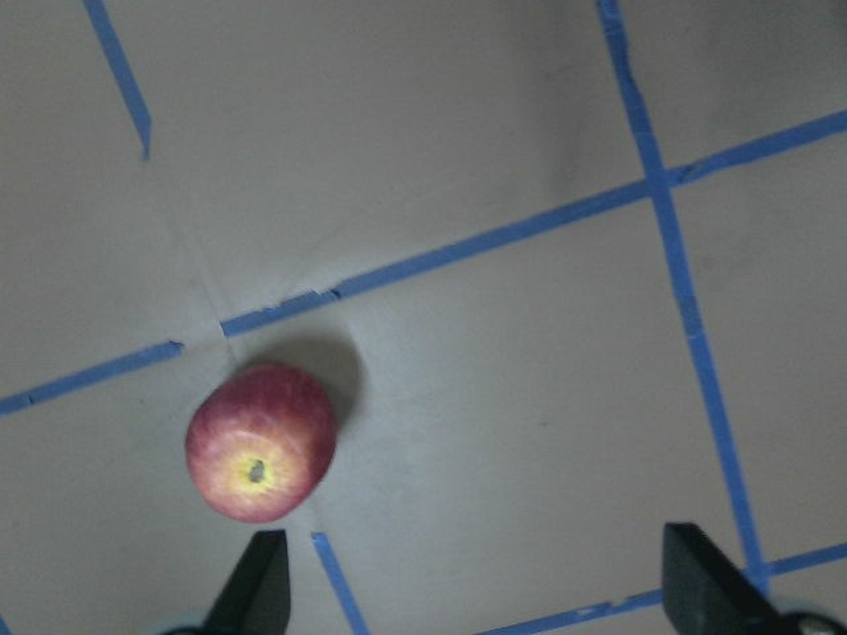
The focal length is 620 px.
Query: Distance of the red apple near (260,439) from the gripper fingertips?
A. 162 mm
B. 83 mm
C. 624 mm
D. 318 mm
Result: A
